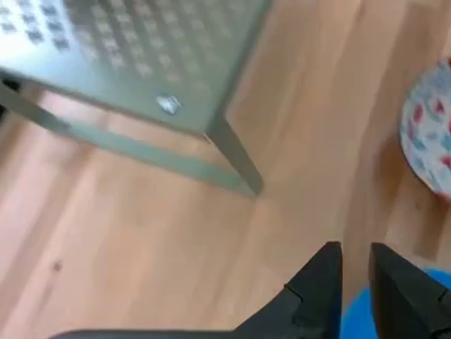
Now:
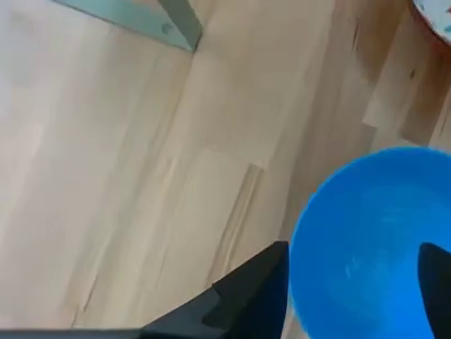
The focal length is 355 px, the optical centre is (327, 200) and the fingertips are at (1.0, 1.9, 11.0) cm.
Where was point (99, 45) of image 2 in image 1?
[190, 195]
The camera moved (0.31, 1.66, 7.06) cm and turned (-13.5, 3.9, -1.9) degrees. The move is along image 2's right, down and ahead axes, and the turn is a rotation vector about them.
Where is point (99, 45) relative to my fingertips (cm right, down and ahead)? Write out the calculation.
Match in image 1: (190, 195)
Lens distortion: small
With the camera's turn undone = (190, 195) rotated by (13.5, -3.9, 1.9) degrees = (158, 103)
Parallax in x = 158 - 99 = 59 px
Pixels from centre = 158 - 327 = -169 px
Depth = (focal length * move right - pixels from centre * move ahead) / parallax = (355 * 0.31 - (-169) * 7.06) / 59 = (110.05 - (-1193.14)) / 59 = 1303.19 / 59 = 22.1 cm
Right of the camera: about -14.4 cm
Down from the camera: about -9.7 cm
From the fingertips = (right, down, depth) - fingertips = (-14.4, -9.7, 22.1) - (1.0, 1.9, 11.0) = (-15.4, -11.6, 11.1) cm
Would the fingertips close on that exact spot? no
